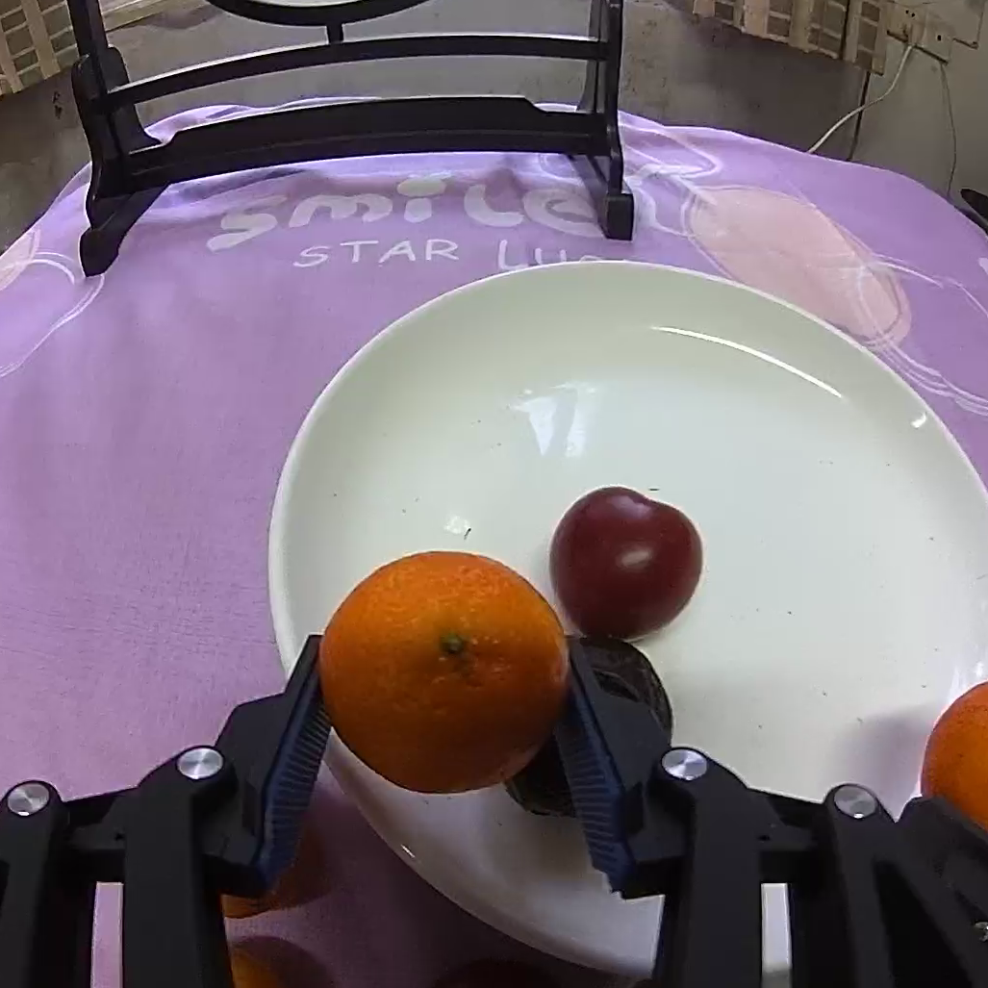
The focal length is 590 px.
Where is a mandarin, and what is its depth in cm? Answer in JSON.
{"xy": [443, 671], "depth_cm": 8.9}
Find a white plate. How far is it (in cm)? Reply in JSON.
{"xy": [786, 413], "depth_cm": 21.4}
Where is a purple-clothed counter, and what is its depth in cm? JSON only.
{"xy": [63, 498], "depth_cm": 20.4}
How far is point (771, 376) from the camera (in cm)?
22.0
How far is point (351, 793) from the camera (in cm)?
11.5
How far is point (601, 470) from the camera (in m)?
0.203
